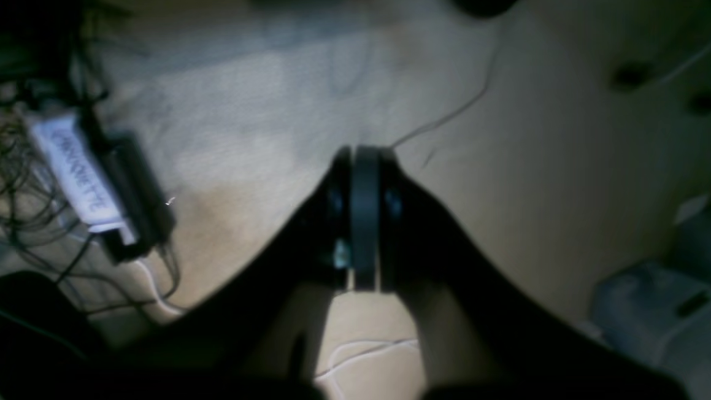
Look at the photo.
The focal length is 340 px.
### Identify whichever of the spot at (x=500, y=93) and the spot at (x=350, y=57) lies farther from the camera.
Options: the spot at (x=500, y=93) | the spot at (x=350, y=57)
the spot at (x=500, y=93)

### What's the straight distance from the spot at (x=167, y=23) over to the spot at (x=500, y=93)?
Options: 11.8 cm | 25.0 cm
25.0 cm

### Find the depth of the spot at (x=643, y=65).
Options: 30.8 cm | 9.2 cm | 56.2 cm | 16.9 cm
30.8 cm

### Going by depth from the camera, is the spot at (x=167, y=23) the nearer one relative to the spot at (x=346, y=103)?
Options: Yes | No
Yes

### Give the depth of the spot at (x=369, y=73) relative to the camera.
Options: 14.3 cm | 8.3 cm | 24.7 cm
24.7 cm

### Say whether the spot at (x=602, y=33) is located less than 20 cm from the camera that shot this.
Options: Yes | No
No

